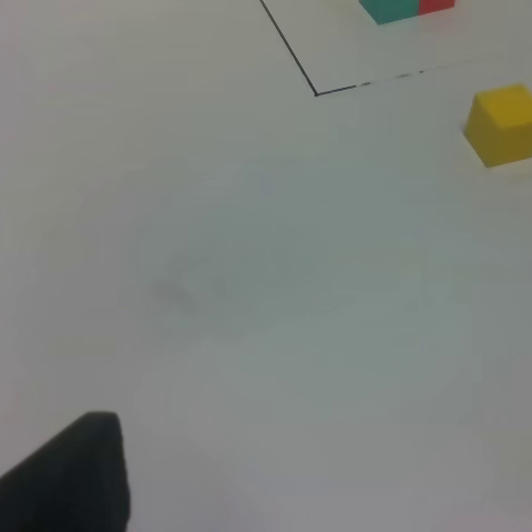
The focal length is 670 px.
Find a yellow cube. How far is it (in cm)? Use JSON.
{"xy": [505, 124], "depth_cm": 47.2}
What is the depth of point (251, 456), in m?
0.37
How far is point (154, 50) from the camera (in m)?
0.56
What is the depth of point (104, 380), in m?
0.39
